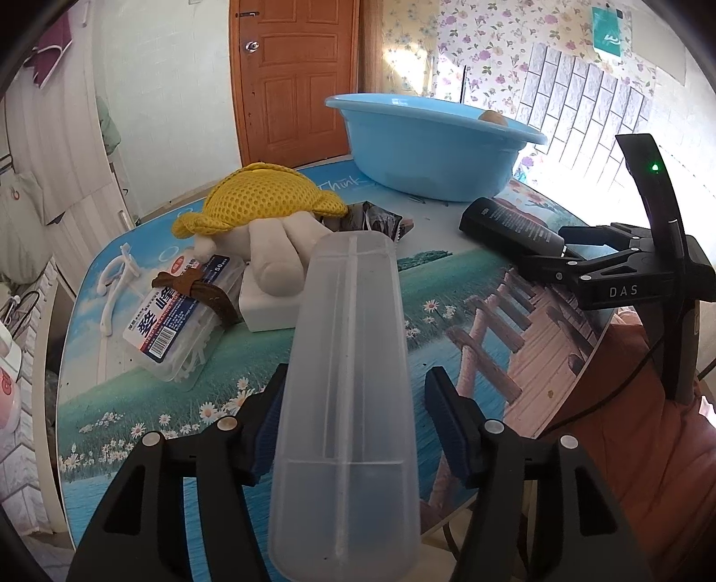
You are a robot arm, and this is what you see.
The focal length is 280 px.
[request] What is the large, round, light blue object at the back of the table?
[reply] A plastic basin
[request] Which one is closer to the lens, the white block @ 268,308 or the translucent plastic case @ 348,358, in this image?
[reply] translucent plastic case
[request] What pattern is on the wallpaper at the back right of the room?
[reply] The wallpaper has a floral pattern.
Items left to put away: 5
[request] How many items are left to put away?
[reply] There are 5 items left to put away.
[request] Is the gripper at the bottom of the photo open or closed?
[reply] The gripper is open, with its two fingers apart.
